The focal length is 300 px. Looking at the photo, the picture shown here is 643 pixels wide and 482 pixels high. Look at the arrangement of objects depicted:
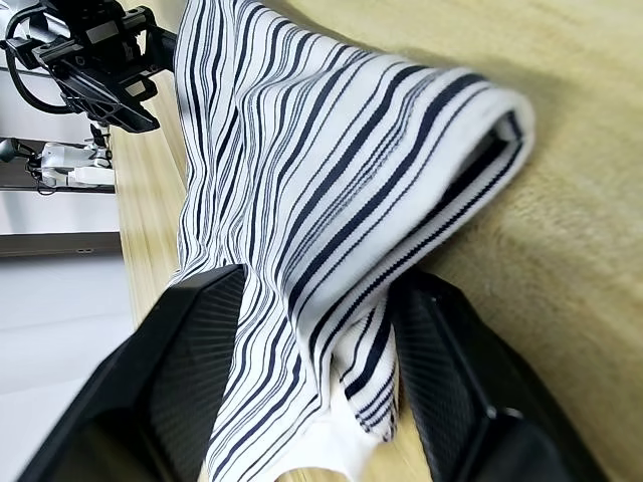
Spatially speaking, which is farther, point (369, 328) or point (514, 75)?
point (369, 328)

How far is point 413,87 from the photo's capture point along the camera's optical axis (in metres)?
0.075

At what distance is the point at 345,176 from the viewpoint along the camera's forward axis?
0.089 metres

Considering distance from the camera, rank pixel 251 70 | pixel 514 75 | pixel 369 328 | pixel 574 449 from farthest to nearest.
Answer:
1. pixel 251 70
2. pixel 369 328
3. pixel 514 75
4. pixel 574 449

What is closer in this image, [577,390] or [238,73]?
[577,390]

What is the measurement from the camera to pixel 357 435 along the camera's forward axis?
0.100 metres

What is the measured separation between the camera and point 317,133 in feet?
0.327

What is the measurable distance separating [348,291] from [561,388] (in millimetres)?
51

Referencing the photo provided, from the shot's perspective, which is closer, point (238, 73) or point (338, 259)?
point (338, 259)

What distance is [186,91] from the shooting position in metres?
0.214

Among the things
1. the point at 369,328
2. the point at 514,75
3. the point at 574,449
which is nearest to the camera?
the point at 574,449

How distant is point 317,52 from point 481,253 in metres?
0.088

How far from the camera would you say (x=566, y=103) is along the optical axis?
61 mm

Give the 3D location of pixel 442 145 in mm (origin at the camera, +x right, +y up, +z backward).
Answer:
(27, 25, -68)

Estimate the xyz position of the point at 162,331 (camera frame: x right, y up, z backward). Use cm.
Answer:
(-3.2, -1.5, -6.0)

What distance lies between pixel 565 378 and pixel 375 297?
4.4 cm

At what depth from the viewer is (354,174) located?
86mm

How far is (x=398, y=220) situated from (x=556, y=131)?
0.036m

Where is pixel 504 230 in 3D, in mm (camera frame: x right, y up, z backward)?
(42, 6, -70)

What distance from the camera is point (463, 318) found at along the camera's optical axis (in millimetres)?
66

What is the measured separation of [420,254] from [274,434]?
0.410 feet

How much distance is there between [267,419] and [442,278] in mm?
124

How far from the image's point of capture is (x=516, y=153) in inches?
2.56
